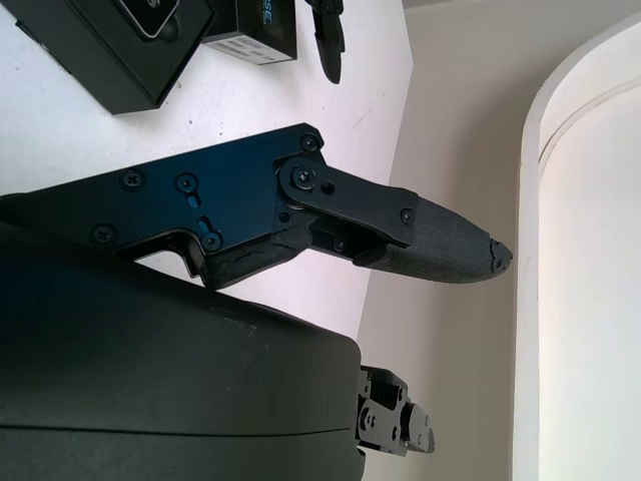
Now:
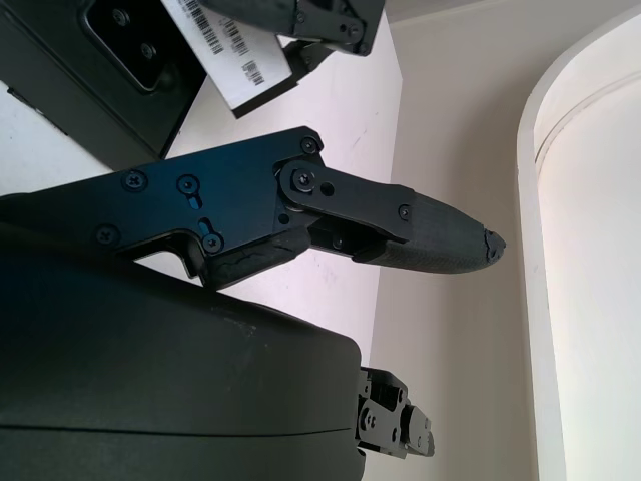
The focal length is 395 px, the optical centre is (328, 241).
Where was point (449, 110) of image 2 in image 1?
[459, 101]
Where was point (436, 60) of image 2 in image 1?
[450, 50]
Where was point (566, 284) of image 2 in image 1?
[559, 279]
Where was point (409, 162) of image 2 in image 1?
[414, 150]
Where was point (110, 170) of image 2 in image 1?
[111, 114]
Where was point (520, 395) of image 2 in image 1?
[502, 383]
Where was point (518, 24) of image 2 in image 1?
[536, 18]
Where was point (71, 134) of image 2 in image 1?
[74, 73]
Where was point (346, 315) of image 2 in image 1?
[338, 291]
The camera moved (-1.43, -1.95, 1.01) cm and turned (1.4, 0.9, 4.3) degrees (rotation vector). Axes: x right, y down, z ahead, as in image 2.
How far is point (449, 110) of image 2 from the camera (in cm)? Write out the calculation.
Match in image 1: (459, 101)
Lens distortion: small
Corrected for the turn = (459, 101) rotated by (-1.4, -0.9, -4.3) degrees = (441, 103)
Disparity in x = 441 - 449 = -8 px, too small to triangulate
Estimated depth ≈ 84.3 cm
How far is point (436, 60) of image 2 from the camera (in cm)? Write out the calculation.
Match in image 1: (450, 50)
Lens distortion: small
Corrected for the turn = (450, 50) rotated by (-1.4, -0.9, -4.3) degrees = (428, 54)
Disparity in x = 428 - 436 = -8 px, too small to triangulate
Estimated depth ≈ 92.4 cm
